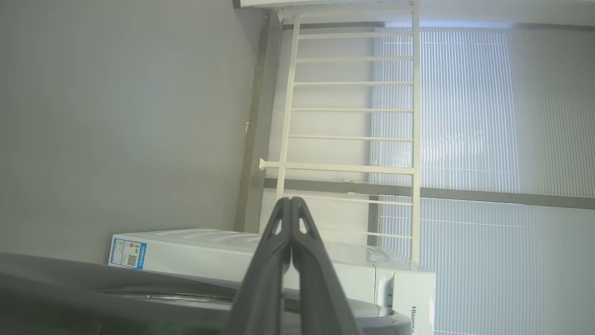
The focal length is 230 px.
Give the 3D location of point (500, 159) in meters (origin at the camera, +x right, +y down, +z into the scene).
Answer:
(0.964, -0.011, 1.056)

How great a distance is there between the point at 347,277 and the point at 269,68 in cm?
105.0

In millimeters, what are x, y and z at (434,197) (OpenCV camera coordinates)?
(647, 167, 1072)

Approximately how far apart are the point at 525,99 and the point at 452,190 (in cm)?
59.2

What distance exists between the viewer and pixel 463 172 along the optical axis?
1.071 m

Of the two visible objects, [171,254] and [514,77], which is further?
[514,77]

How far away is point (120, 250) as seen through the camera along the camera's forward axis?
47.9cm

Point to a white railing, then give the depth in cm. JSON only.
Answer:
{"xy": [348, 112], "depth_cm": 114.9}

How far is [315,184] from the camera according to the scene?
3.636 feet

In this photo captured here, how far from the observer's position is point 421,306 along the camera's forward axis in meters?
0.427

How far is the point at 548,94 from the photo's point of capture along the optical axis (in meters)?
1.070

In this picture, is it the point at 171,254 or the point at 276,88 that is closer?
the point at 171,254

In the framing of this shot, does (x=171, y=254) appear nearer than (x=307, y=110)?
Yes

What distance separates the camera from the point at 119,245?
0.482 metres

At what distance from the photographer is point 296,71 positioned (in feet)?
4.043

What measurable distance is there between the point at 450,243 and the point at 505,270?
264 millimetres

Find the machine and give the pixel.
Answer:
(326, 264)

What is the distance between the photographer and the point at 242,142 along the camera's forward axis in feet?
3.635

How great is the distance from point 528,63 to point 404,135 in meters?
0.772
